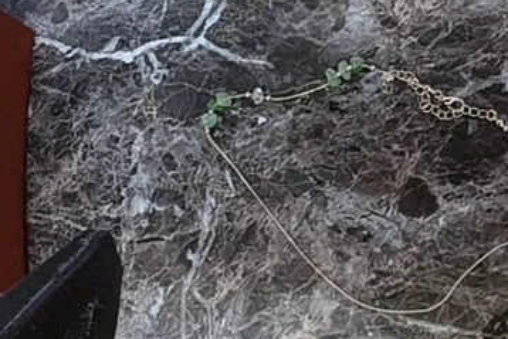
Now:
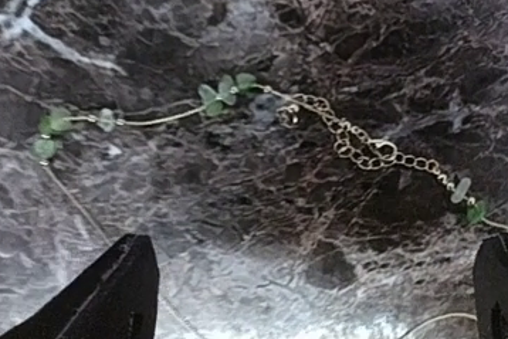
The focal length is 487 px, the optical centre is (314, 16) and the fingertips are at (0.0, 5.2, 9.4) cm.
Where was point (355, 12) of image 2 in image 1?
[431, 15]
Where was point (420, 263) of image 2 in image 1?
[488, 193]
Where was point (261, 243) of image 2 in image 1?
[366, 180]
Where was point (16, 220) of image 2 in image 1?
[176, 179]
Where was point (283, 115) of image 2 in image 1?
[383, 84]
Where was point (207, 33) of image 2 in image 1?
[331, 36]
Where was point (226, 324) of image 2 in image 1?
[334, 251]
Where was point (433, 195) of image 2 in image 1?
[494, 138]
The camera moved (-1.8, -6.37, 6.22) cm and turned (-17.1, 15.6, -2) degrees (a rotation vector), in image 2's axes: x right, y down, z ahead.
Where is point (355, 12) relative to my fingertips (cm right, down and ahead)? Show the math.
In image 1: (431, 15)
Lens distortion: small
Corrected for the turn = (431, 15) rotated by (17.1, -15.6, 2) degrees = (300, -132)
Parallax in y = -132 − 12 = -144 px
Pixels from centre = -132 − 16 = -148 px
Depth = (focal length × move down − pixels from centre × move ahead) / parallax = (487 × (-6.37) − (-148) × 6.22) / (-144) = (-3102.19 − (-920.56)) / (-144) = -2181.63 / (-144) = 15.2 cm
Right of the camera = (x − centre x) × depth / focal length = (355 − 314) × 15.2 / 487 = 1.3 cm
Down from the camera = (y − centre y) × depth / focal length = (12 − 16) × 15.2 / 487 = -0.1 cm
From the fingertips = (right, down, depth) − fingertips = (1.3, -0.1, 15.2) − (0.0, 5.2, 9.4) = (1.3, -5.3, 5.8) cm
If I closed now, would that point be between the fingertips? no
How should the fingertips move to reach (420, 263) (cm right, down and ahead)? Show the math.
In image 1: (488, 193)
Lens distortion: large, but it has little effect on this depth
Corrected for the turn = (488, 193) rotated by (17.1, -15.6, 2) degrees = (339, 38)
Parallax in y = 38 − 263 = -225 px
Pixels from centre = 38 − 16 = 22 px
Depth = (focal length × move down − pixels from centre × move ahead) / parallax = (487 × (-6.37) − 22 × 6.22) / (-225) = (-3102.19 − 136.84) / (-225) = -3239.03 / (-225) = 14.4 cm
Right of the camera ≈ 3.5 cm
Down from the camera ≈ 8.1 cm
From the fingertips = (right, down, depth) − fingertips = (3.5, 8.1, 14.4) − (0.0, 5.2, 9.4) = (3.5, 2.9, 5.0) cm
If I closed now, would that point be between the fingertips? no
